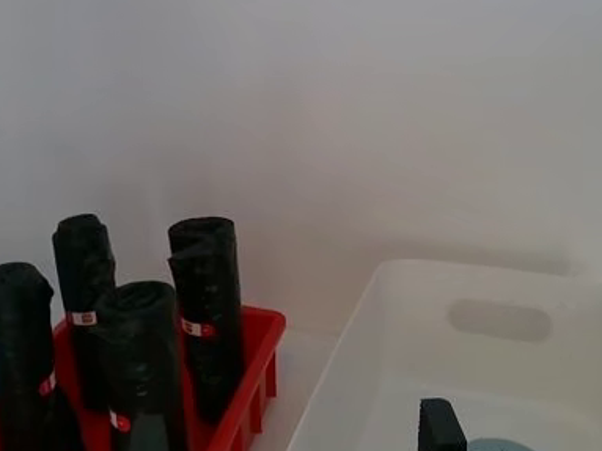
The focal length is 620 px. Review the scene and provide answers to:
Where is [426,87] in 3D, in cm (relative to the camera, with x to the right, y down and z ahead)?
(10.2, -11.3, 51.1)

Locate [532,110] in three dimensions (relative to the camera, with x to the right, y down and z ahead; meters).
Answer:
(0.183, -0.091, 0.497)

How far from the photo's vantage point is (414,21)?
0.495 m

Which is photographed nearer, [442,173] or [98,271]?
[98,271]

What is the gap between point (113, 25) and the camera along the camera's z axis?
0.558 m

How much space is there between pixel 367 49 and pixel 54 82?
0.999 feet

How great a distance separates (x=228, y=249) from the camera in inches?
16.99

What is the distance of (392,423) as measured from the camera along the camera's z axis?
0.483 m

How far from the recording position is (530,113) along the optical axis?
49.9cm

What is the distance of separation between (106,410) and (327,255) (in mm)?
240

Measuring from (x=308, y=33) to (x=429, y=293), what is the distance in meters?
0.236

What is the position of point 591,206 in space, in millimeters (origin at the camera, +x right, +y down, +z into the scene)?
(238, -15, 513)

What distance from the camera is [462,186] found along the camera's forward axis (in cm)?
53.3

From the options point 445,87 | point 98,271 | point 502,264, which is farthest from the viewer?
point 502,264

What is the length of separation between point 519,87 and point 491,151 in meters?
0.055

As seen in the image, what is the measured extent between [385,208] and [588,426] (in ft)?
0.778

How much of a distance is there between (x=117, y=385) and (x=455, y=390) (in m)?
0.297

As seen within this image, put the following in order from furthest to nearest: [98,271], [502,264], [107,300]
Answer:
[502,264] → [98,271] → [107,300]

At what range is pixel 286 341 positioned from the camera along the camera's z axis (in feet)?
1.999

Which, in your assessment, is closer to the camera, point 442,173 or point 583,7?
point 583,7

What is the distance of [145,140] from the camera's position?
59.3 centimetres

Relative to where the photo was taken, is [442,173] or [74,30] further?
[74,30]

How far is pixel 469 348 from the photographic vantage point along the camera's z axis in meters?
0.511
